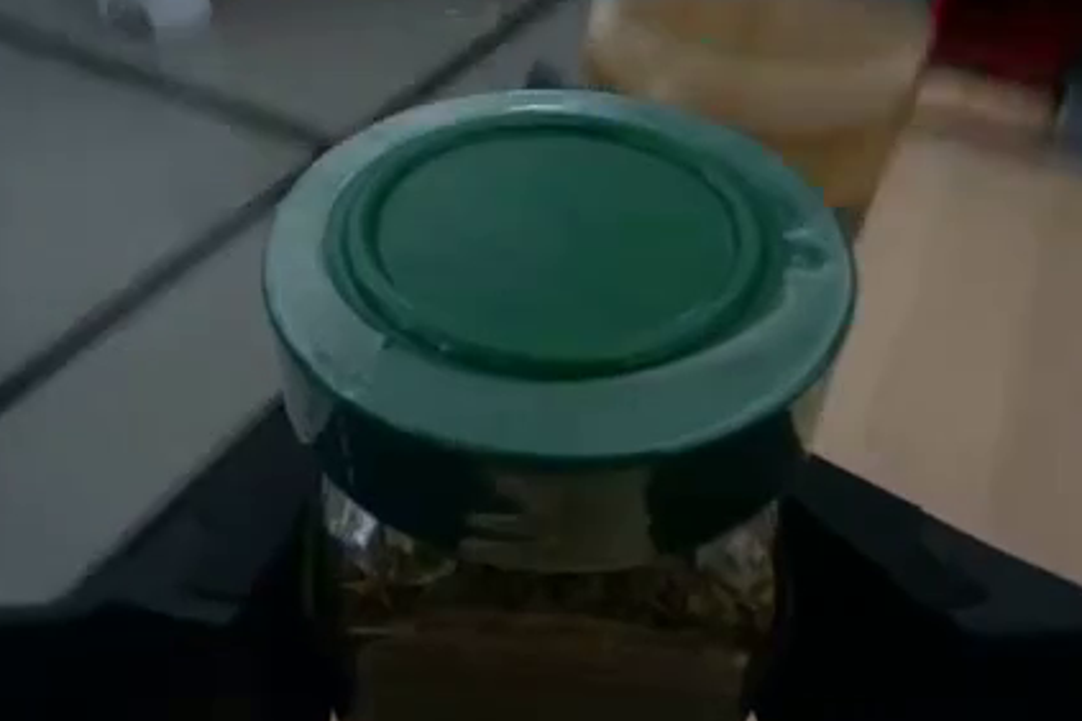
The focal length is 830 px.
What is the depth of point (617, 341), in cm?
6.1
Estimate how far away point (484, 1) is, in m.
2.785
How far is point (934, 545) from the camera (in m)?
0.068
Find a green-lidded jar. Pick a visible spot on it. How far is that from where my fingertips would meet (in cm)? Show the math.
Where the fingertips would meet: pixel (538, 451), depth ≈ 11.0 cm
Green-lidded jar: pixel (561, 264), depth ≈ 6.6 cm
Ahead = object depth − fingertip depth = 6.6 − 11.0 = -4.4 cm
Right of the fingertips ≈ -0.2 cm
Down from the fingertips ≈ -2.2 cm
Distance = √(ahead² + right² + down²) = √((-4.4)² + (-0.2)² + (-2.2)²) = 4.9 cm
